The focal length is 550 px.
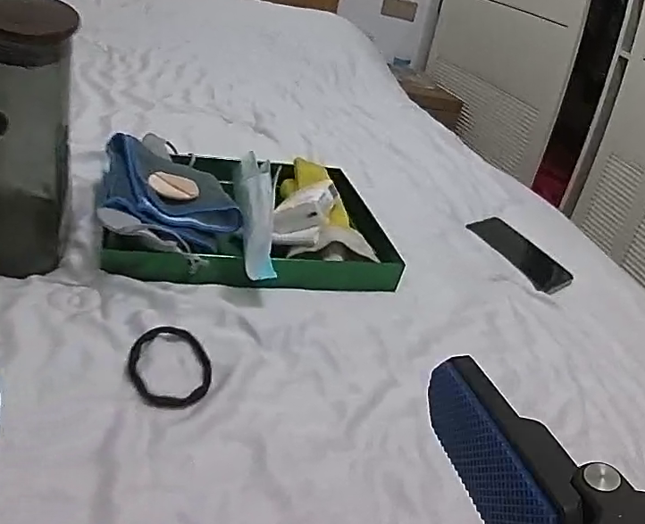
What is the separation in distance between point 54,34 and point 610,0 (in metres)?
1.66

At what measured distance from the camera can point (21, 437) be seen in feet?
1.03

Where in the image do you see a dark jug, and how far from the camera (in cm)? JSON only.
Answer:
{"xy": [12, 141], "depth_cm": 38.9}

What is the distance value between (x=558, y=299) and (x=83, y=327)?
55.6 centimetres

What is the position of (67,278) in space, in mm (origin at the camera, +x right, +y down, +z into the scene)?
(-225, 18, 462)

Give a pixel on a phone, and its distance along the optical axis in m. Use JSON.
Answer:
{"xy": [519, 253], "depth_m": 0.735}

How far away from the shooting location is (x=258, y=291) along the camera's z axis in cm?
53.1

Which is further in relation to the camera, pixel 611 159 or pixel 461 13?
pixel 461 13

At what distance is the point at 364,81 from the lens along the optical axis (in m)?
1.25

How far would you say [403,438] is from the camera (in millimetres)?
420

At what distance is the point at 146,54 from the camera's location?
43.19 inches

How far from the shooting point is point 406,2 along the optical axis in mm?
1985

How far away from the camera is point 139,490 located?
1.040 ft

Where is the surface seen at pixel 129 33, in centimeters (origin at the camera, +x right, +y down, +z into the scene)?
(-44.4, -54.3, 119.1)

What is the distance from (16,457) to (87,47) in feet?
3.37

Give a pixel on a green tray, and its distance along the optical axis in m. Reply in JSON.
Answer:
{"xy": [322, 282], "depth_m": 0.559}

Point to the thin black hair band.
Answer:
(168, 367)

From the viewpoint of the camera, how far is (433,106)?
192.8 centimetres

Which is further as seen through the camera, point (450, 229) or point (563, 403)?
point (450, 229)

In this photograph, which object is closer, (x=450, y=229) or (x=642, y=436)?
(x=642, y=436)

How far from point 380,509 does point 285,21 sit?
53.63 inches
